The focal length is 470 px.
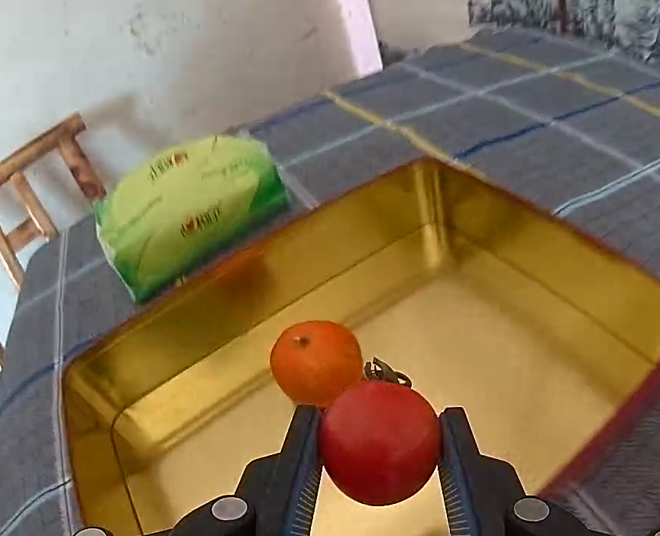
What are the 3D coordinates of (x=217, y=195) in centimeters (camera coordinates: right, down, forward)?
(-7.6, -4.9, 30.9)

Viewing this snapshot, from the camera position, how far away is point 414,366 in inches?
8.59

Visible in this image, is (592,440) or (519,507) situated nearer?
(519,507)

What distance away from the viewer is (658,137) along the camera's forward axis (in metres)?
0.318

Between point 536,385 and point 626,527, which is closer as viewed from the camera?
point 626,527

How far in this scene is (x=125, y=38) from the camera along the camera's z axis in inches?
32.20

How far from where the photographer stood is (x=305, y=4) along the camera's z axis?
0.968 m

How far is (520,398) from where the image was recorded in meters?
0.189

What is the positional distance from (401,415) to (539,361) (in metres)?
0.124

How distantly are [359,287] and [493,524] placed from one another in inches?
7.80

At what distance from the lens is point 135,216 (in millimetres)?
295

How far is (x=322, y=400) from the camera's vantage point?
0.195 m

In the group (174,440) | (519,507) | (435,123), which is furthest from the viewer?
(435,123)

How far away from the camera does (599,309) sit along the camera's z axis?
19.5 cm

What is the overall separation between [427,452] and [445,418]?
0.037 ft

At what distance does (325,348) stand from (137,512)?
0.124 metres

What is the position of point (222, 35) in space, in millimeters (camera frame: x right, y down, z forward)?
(-241, -504, 917)
